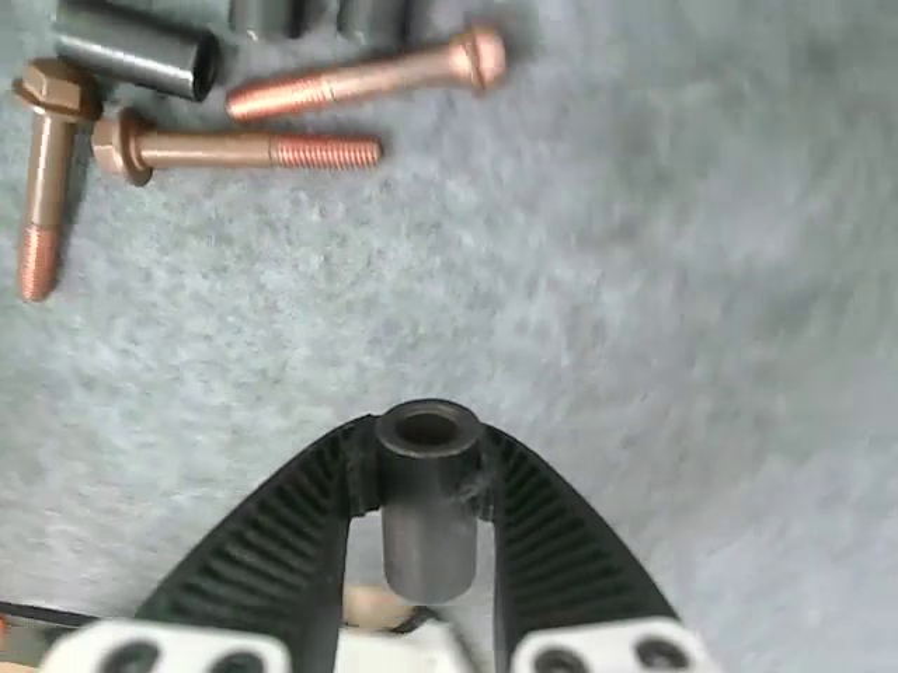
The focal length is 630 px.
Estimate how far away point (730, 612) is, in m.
0.27
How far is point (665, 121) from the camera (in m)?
0.18
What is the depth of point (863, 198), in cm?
18.5
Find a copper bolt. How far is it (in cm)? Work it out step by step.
Location: (469, 59)
Edge pixels: (240, 120), (504, 51)
Apparent span = √((504 - 240)² + (120 - 51)²) = 273 px
Physical span ≈ 7.3 cm
Distance from the camera = focal length × physical span / apparent span = 630 × 7.3 / 273 = 16.8 cm
